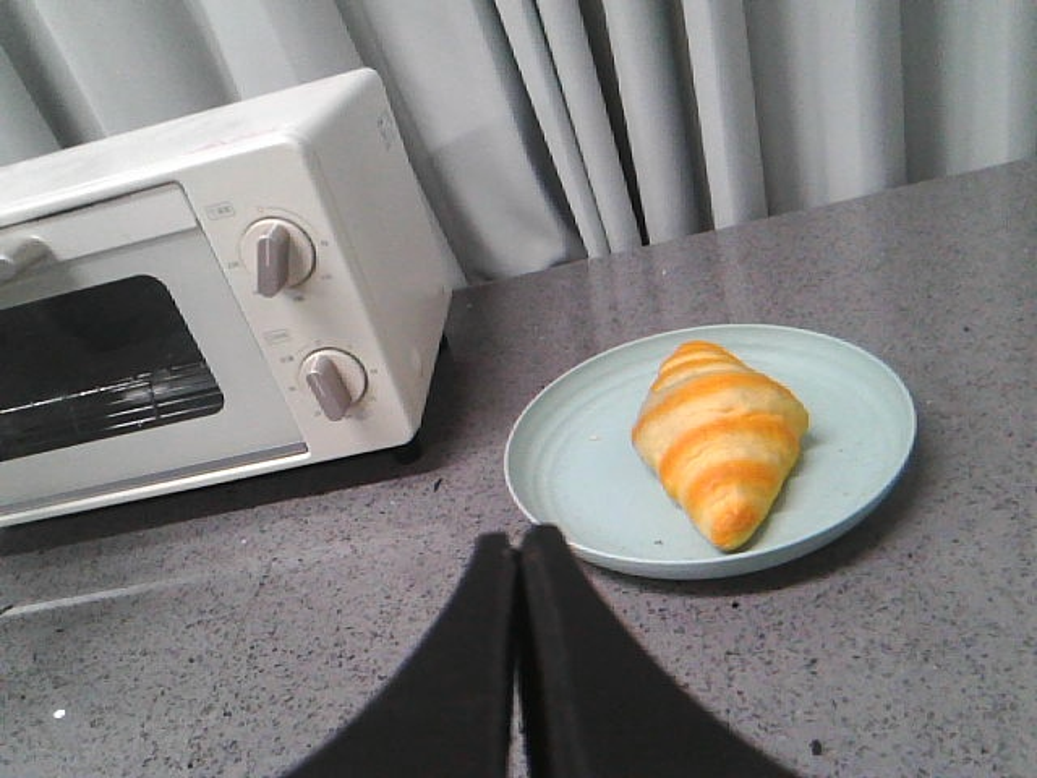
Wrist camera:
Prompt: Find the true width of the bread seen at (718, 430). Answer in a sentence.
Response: The bread seen at (718, 430) has a width of 7.7 cm.

